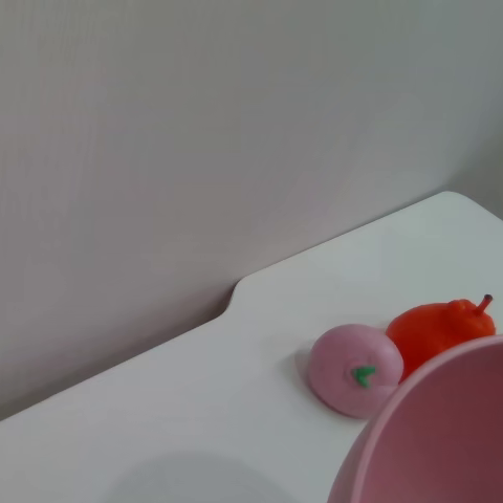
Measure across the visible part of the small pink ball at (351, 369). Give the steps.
Physical size ~ 6.5 cm
Endpoints: (325, 403), (382, 332)
Apparent size = sqrt((382 - 325)**2 + (403 - 332)**2) = 91 px
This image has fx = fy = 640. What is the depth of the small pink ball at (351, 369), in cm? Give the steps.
Depth = focal length * physical size / apparent size = 640 * 6.5 / 91 = 45.7 cm
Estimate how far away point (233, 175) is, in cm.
42.1
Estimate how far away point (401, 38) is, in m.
0.453
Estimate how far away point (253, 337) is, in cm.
48.6
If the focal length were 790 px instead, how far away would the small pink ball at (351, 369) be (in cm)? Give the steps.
Depth = focal length * physical size / apparent size = 790 * 6.5 / 91 = 56.4 cm
